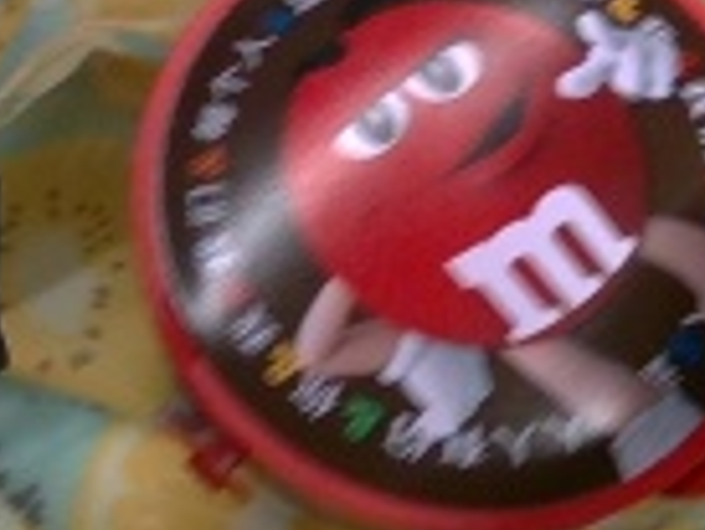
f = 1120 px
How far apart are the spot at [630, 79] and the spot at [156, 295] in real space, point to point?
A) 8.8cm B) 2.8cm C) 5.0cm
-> C) 5.0cm
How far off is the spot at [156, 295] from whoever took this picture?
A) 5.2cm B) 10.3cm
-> B) 10.3cm
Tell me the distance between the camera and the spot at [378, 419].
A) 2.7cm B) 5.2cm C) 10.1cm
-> C) 10.1cm
